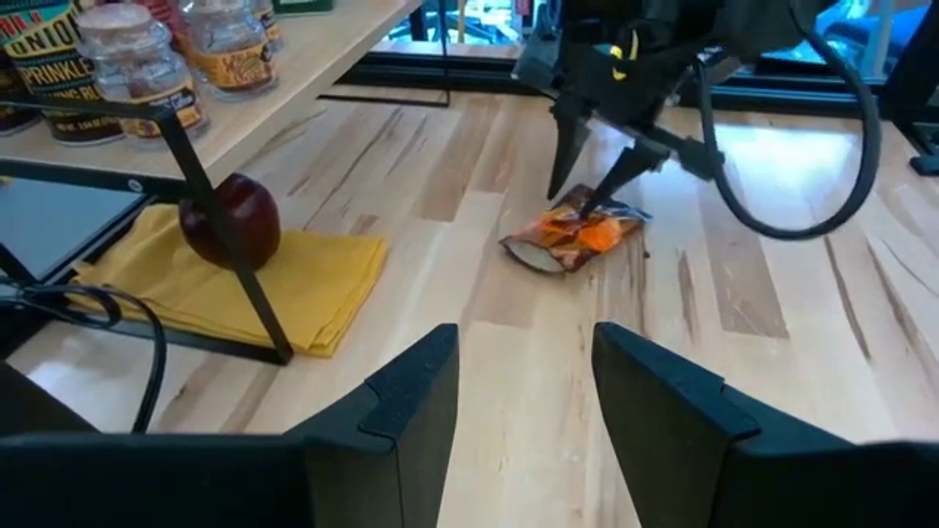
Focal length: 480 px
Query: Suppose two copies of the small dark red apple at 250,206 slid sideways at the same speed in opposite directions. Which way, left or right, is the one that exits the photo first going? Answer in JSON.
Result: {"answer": "left"}
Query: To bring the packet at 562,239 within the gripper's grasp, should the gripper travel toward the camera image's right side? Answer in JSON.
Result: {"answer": "yes"}
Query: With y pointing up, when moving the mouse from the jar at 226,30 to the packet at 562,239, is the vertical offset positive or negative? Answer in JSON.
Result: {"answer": "negative"}
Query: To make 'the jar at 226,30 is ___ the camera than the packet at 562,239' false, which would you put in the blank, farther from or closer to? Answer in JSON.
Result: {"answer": "farther from"}
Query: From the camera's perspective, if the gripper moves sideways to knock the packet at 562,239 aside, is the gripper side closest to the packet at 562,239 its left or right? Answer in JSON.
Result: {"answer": "right"}
